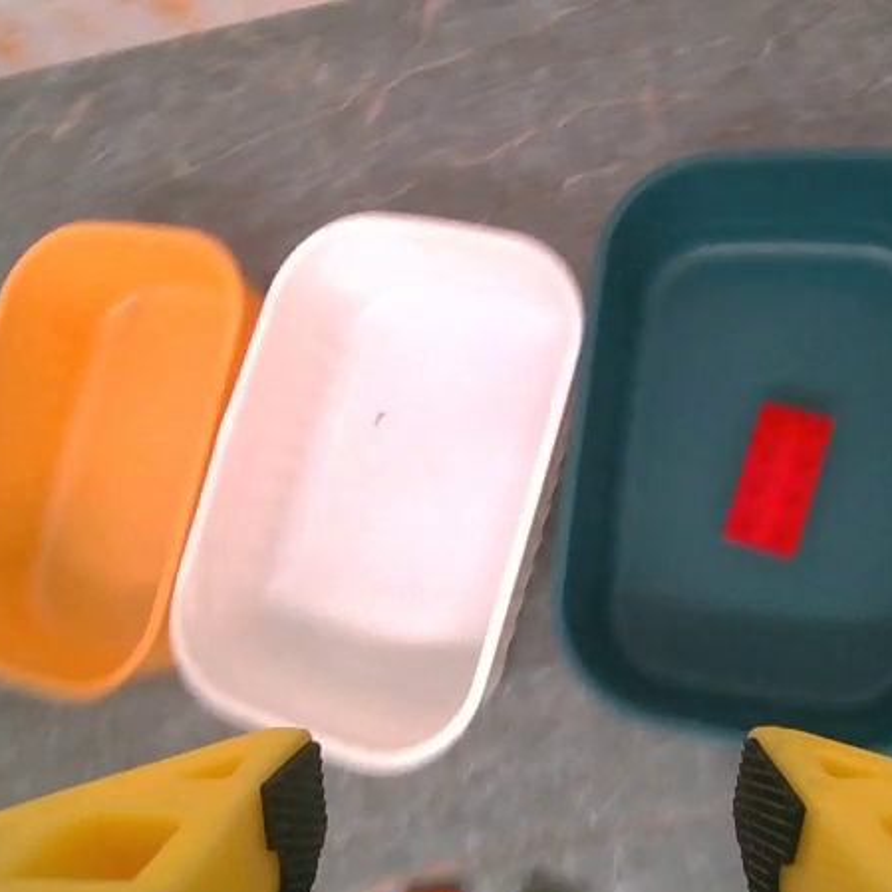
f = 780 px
Prompt: To drop the red brick seen at (777, 477) out of the shot soonest, which way should the camera pan, right or left?
a: right b: left
Response: b

Prompt: Going by the picture, should the red brick seen at (777, 477) be shifted right or left to make it less off-centre?
a: right b: left
Response: b

Prompt: Compared with panning right, does panning the camera left carry more or less chance of the teal tub seen at (787, 199) blocking the middle of the view?
a: less b: more
Response: a

